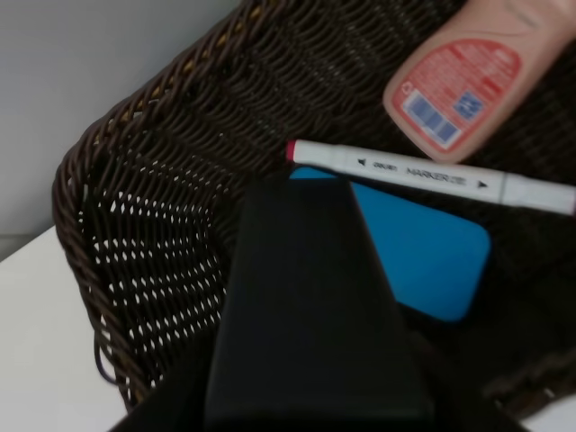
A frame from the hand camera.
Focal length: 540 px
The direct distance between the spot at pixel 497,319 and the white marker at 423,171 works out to 3.2 inches.
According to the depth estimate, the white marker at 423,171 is 11.0 inches from the camera.
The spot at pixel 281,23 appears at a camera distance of 9.8 inches.
